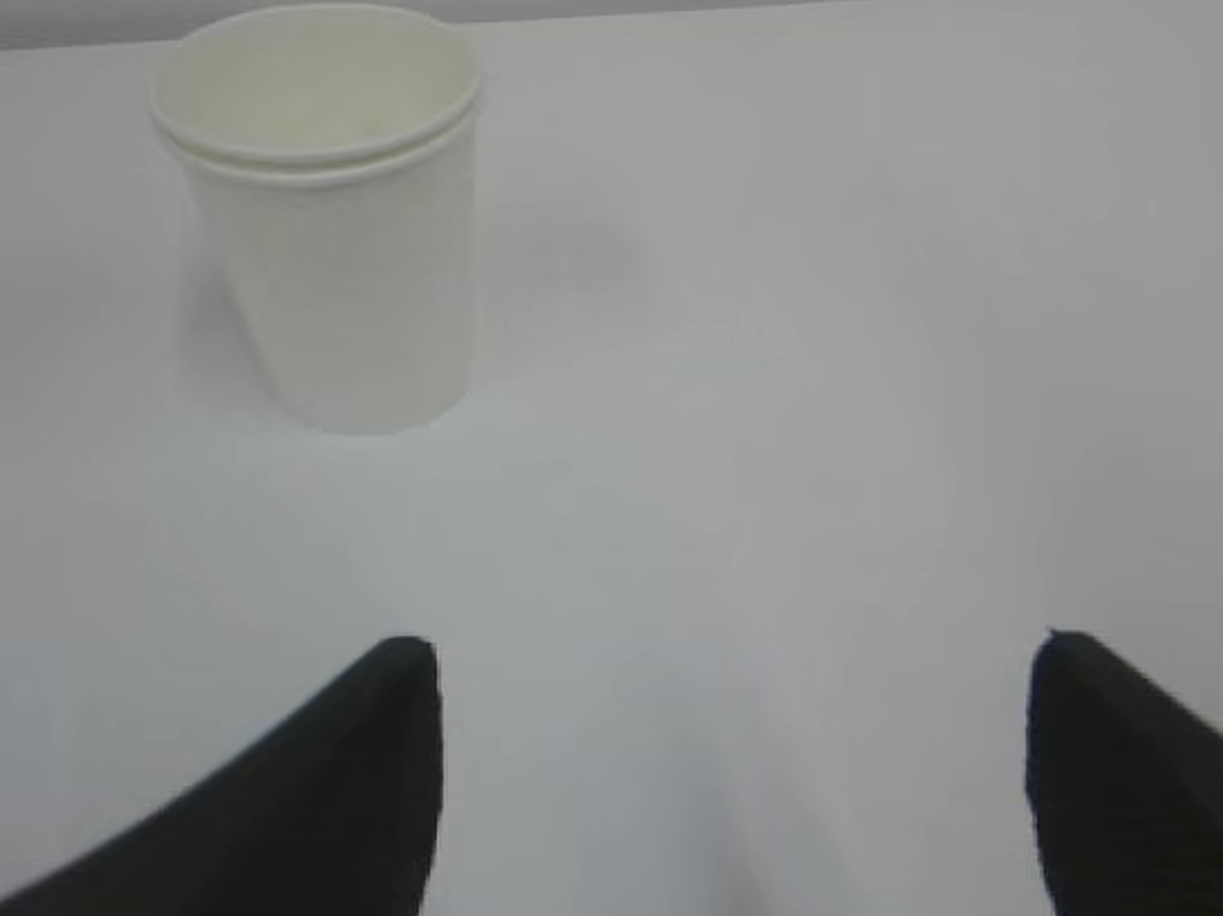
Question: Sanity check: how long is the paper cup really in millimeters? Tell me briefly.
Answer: It's about 104mm long.

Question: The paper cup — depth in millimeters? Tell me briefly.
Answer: It's roughly 235mm from the lens.

